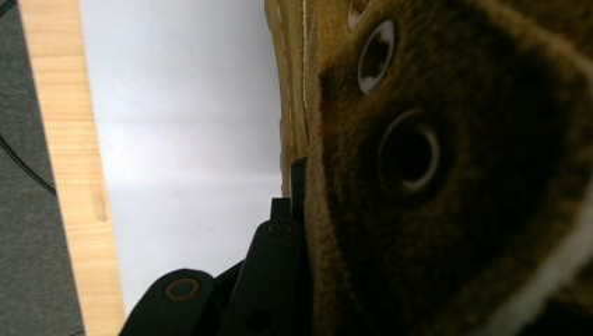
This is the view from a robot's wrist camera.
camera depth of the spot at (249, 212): 26.8 cm
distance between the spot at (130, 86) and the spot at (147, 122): 2.9 cm
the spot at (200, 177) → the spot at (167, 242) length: 6.7 cm
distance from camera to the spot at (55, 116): 24.4 cm
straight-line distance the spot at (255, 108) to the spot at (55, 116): 16.3 cm
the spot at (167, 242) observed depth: 26.4 cm
